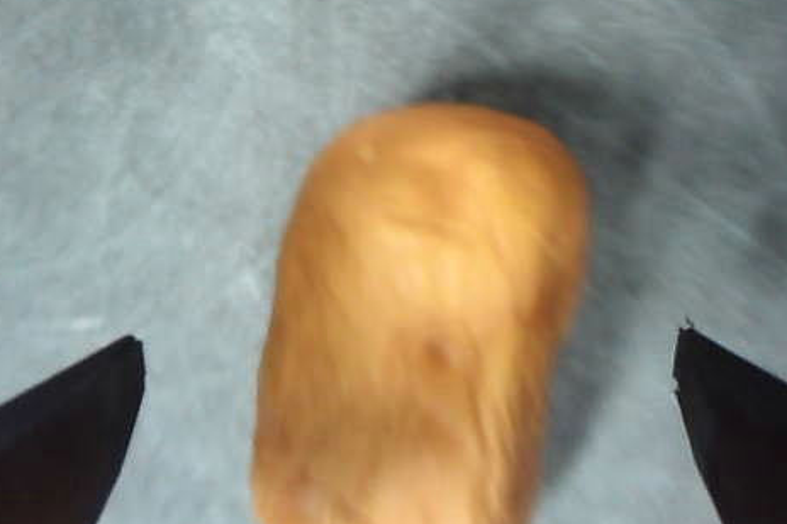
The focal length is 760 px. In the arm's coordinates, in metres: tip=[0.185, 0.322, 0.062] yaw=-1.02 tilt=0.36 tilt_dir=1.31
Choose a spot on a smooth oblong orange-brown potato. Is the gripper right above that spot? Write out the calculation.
Smooth oblong orange-brown potato: at (435, 255)
Where the gripper would land: (415, 359)
Gap right in the image ≈ 0.007 m
Gap up in the image ≈ 0.021 m
Image right, in the arm's axes = (cos(yaw), sin(yaw)) = (cos(-1.02), sin(-1.02)) = (0.523, -0.852)
Image up, in the arm's axes = (-sin(yaw), cos(yaw)) = (0.852, 0.523)
Move = gap right · image right + gap up · image up = 0.007 · (0.523, -0.852) + 0.021 · (0.852, 0.523) = (0.022, 0.005) m
Goal = tip + move = (0.185, 0.322) + (0.022, 0.005) = (0.207, 0.327) m
Distance to move = √(0.022² + 0.005²) = 0.023 m
Lined up (within 0.02 m)? 0.023 ≥ 0.02, so no
